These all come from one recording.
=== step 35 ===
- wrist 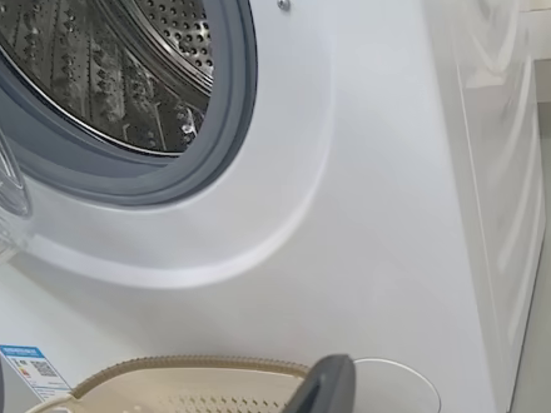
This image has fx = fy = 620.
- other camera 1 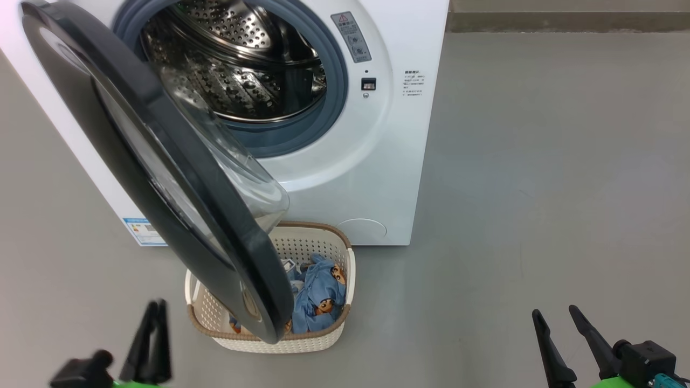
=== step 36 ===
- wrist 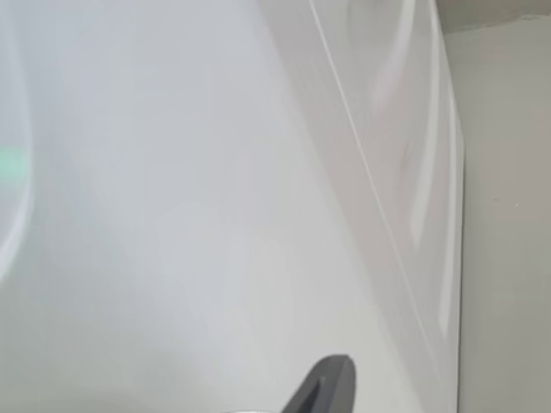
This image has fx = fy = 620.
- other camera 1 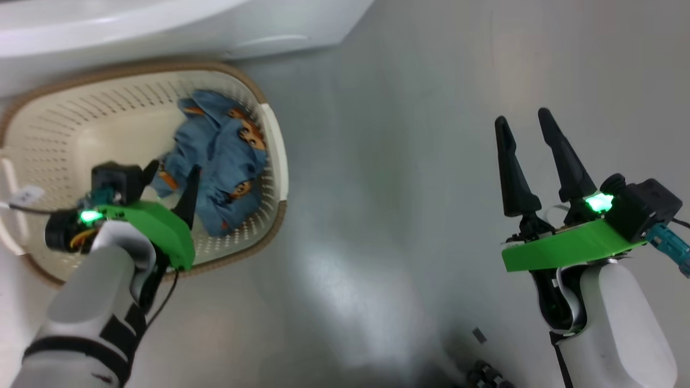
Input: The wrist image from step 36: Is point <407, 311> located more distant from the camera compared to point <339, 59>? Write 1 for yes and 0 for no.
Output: 1
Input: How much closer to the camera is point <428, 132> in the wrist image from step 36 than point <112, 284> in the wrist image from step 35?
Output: 18.2 centimetres
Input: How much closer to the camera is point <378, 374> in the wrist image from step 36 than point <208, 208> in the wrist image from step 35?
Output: 24.0 centimetres
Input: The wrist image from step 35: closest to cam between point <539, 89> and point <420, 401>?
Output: point <420, 401>
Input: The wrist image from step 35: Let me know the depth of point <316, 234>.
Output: 48.9 centimetres
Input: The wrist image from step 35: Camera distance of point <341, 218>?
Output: 47.0 centimetres
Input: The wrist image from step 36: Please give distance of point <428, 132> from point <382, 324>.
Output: 20.5 centimetres
